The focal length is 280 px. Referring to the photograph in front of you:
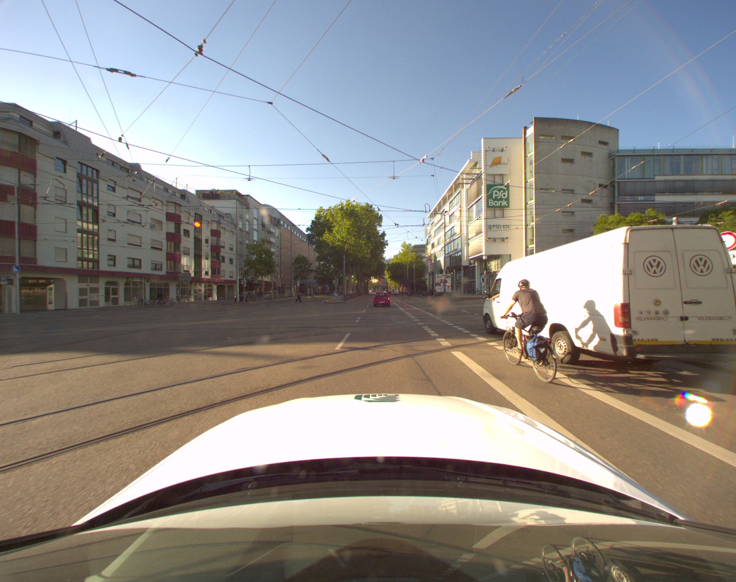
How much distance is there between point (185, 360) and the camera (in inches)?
245

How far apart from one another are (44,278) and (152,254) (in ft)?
36.7

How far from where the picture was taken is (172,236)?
129 feet

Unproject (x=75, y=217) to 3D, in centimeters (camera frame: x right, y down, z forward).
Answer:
(-2912, -691, 2694)

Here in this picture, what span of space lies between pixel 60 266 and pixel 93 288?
11.7 feet

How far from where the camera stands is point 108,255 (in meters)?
30.3

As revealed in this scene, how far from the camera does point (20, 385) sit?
15.4 ft

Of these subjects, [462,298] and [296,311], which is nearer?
[296,311]

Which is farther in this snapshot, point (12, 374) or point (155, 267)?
point (155, 267)

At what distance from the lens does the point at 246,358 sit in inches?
252

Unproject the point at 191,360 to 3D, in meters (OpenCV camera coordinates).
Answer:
(-4.14, 1.59, 6.27)

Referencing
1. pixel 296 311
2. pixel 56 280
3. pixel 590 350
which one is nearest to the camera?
pixel 590 350

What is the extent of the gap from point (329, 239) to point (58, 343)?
3937 cm

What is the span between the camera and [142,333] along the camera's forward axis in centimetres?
1042

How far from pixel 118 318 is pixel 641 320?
23.3 metres

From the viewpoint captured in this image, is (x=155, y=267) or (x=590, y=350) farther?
(x=155, y=267)

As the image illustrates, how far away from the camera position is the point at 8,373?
5393 millimetres

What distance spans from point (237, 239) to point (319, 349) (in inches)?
2381

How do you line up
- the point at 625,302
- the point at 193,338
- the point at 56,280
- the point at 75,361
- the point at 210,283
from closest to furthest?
the point at 625,302 < the point at 75,361 < the point at 193,338 < the point at 56,280 < the point at 210,283

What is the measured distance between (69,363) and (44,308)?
101 feet

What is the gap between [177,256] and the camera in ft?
131

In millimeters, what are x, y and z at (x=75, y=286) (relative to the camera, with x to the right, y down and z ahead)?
(-29123, -313, 26955)

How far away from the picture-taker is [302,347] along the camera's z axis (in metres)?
7.56
